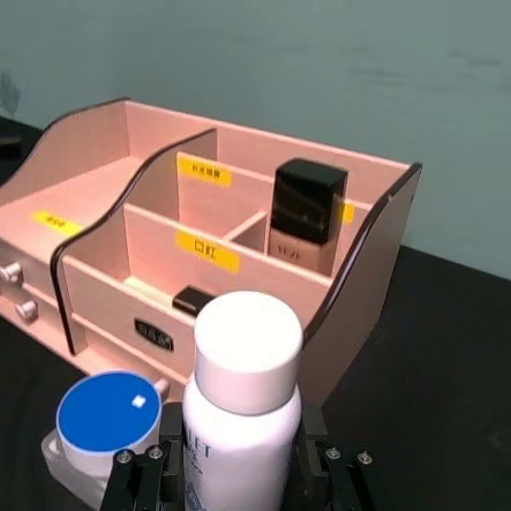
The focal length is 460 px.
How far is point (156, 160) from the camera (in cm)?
33.0
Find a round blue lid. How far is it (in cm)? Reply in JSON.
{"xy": [109, 412], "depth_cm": 23.4}
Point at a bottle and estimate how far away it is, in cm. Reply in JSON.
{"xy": [241, 404], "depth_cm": 13.4}
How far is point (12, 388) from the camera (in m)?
0.313
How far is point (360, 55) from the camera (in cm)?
43.6
